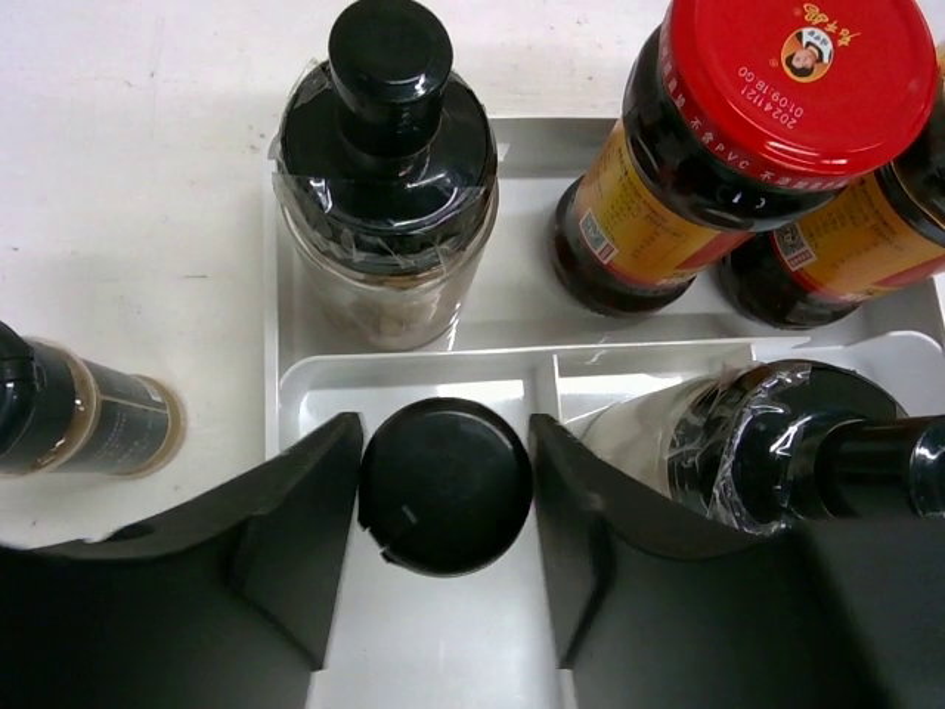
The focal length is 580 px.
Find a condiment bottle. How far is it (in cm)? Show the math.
Location: (386, 180)
Edge pixels: (276, 175), (495, 175)
Span in the image = 495 - 276 = 219 px
Physical span: about 5.6 cm
Depth = focal length * physical span / span in the image = 580 * 5.6 / 219 = 14.8 cm
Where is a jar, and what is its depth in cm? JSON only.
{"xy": [736, 139], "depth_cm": 12.8}
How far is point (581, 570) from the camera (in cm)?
8.2
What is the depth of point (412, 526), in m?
0.125
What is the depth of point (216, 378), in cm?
23.9
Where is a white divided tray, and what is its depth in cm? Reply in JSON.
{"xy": [418, 641], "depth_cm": 22.5}
